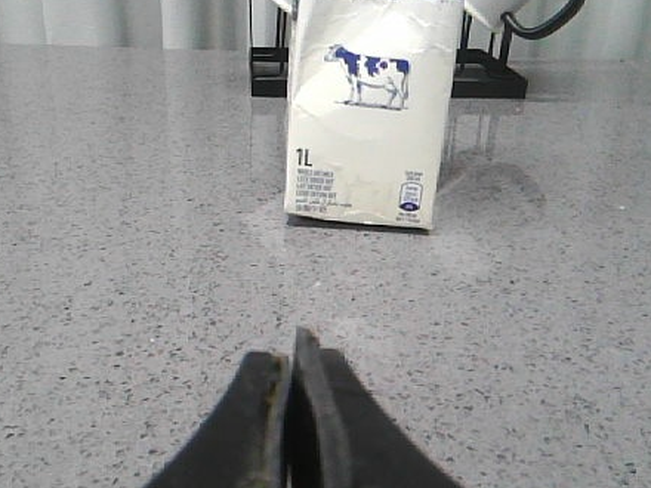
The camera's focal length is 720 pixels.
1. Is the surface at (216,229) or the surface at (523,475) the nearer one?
The surface at (523,475)
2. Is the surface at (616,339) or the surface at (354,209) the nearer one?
The surface at (616,339)
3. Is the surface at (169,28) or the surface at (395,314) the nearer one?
The surface at (395,314)
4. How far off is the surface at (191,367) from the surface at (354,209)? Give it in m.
0.133m
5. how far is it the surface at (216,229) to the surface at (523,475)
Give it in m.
0.195m
